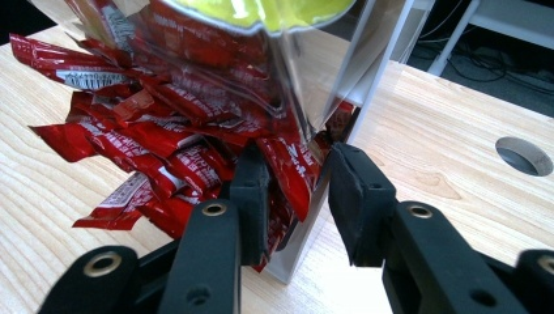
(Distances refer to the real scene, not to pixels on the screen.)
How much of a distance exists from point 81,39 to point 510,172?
0.33 m

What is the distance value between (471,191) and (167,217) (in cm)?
24.7

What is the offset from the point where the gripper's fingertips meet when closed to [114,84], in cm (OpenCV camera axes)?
(-7.8, -3.8, 0.8)

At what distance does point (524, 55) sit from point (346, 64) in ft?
7.03

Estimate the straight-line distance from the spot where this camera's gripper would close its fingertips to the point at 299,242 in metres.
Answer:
0.06

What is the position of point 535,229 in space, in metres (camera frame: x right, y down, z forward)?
(0.203, 0.057, 0.222)

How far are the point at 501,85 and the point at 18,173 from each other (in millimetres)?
1890

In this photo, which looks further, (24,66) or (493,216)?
(24,66)

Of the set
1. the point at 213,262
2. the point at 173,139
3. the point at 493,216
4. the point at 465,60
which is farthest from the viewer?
the point at 465,60

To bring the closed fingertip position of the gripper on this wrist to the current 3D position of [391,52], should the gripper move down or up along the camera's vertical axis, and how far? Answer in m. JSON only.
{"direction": "up", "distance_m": 0.041}

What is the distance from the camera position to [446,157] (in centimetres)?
26.5

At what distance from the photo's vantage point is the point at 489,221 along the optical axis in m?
0.22

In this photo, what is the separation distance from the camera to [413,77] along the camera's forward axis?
1.129 ft

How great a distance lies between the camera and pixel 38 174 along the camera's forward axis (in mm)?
225

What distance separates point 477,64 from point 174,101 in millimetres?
1949

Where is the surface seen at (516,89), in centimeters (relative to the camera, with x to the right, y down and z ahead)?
(123.8, -34.6, 145.1)

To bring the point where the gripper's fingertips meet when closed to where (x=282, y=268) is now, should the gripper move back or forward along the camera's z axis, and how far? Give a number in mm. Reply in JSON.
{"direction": "forward", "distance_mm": 68}

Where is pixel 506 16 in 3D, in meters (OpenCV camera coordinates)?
(1.049, -0.640, 1.288)

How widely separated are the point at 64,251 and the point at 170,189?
0.434 ft

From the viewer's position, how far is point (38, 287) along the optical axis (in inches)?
6.85

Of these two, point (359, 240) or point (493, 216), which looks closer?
point (359, 240)

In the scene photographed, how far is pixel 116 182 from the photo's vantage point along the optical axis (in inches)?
8.85

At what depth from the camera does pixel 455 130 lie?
289 mm

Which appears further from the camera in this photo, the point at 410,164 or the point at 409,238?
the point at 410,164

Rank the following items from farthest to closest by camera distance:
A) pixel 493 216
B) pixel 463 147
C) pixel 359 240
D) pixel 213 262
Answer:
pixel 463 147, pixel 493 216, pixel 359 240, pixel 213 262

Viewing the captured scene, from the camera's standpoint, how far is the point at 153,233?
200 mm

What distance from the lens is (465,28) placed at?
1.43 meters
